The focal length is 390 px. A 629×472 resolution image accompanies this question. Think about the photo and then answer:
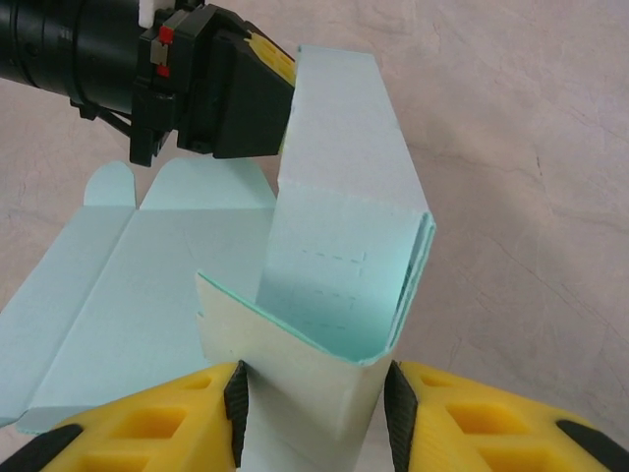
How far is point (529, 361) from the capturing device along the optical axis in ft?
0.652

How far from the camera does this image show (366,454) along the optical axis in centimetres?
18.8

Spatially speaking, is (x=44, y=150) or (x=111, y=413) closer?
(x=111, y=413)

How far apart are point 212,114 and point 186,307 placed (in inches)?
4.43

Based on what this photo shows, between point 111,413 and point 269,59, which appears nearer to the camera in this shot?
point 111,413

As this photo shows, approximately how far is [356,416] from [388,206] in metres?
0.045

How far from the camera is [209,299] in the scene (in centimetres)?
8.6

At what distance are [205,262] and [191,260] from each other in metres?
0.011

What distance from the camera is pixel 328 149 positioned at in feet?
0.336

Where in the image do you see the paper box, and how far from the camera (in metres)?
[334, 197], 0.087 metres

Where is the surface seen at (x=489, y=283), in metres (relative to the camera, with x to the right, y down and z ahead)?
(0.105, 0.027, 0.224)

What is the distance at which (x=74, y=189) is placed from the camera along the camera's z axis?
0.326 m

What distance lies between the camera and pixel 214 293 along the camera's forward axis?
8.3 cm

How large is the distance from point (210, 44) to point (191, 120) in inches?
1.51

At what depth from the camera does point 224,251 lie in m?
0.254

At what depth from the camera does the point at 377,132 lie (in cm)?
11.6

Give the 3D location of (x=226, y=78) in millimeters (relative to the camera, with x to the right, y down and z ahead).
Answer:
(-40, -77, 186)
